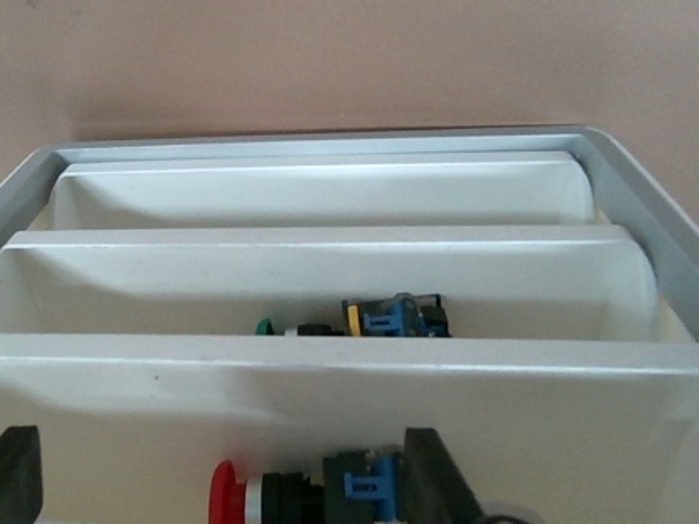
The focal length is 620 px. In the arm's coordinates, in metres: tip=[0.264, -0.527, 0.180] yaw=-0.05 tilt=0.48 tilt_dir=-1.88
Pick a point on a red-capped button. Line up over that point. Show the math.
Red-capped button: at (296, 499)
Spot straight below the gripper: (222, 463)
Gap right in the image ~ 0.019 m
Gap up in the image ~ -0.044 m
Image right, in the arm's axes = (cos(yaw), sin(yaw)) = (cos(-0.05), sin(-0.05)) = (0.999, -0.050)
Image up, in the arm's axes = (-sin(yaw), cos(yaw)) = (0.050, 0.999)
Move = gap right * image right + gap up * image up = 0.019 * (0.999, -0.050) + (-0.044) * (0.050, 0.999) = (0.017, -0.045) m
Target = tip + move = (0.264, -0.527) + (0.017, -0.045) = (0.281, -0.572) m
Distance to move = sqrt(0.017**2 + (-0.045)**2) = 0.048 m
Lined up already (within 0.02 m)? 0.048 >= 0.02, so no
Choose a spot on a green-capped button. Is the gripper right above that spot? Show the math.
Green-capped button: at (360, 320)
Spot straight below the gripper: (222, 463)
Gap right in the image ~ 0.039 m
Gap up in the image ~ -0.022 m (as if seen from straight overhead; perspective puts the point's pixel above the landing spot)
Image right, in the arm's axes = (cos(yaw), sin(yaw)) = (cos(-0.05), sin(-0.05)) = (0.999, -0.050)
Image up, in the arm's axes = (-sin(yaw), cos(yaw)) = (0.050, 0.999)
Move = gap right * image right + gap up * image up = 0.039 * (0.999, -0.050) + (-0.022) * (0.050, 0.999) = (0.038, -0.024) m
Target = tip + move = (0.264, -0.527) + (0.038, -0.024) = (0.302, -0.551) m
Distance to move = sqrt(0.038**2 + (-0.024)**2) = 0.045 m
Lined up (within 0.02 m)? 0.045 >= 0.02, so no
